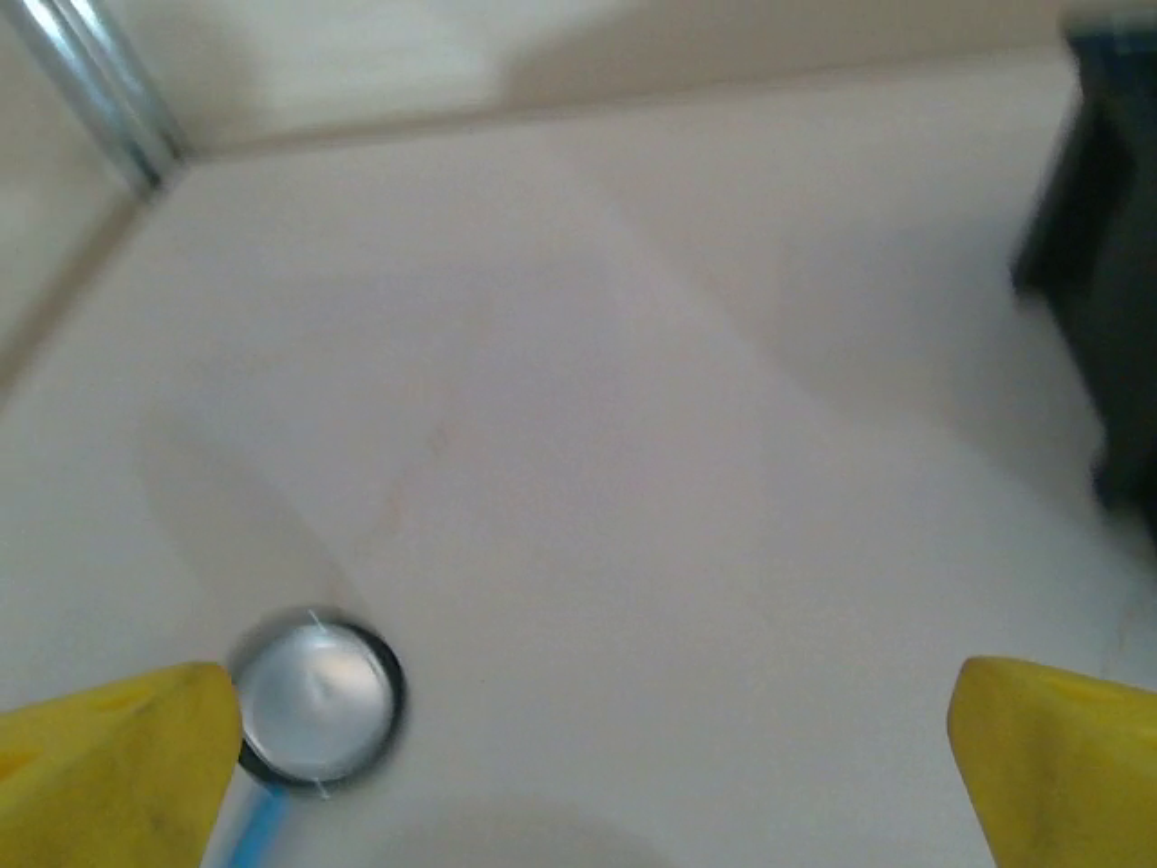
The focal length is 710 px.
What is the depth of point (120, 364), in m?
0.31
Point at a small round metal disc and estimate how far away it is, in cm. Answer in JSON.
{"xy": [317, 700], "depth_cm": 18.0}
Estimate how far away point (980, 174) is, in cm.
29.4
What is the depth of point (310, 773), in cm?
17.7
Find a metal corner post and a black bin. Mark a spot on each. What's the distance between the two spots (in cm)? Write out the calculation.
Metal corner post: at (91, 82), depth ≈ 40.3 cm
Black bin: at (1112, 272), depth ≈ 19.9 cm
Gap in the image plane ≈ 45.7 cm
Depth gap = 40.3 − 19.9 = 20.4 cm
Straight-line distance = √(gap in the image plane² + depth gap²) = √(45.7² + 20.4²) = 50.0 cm
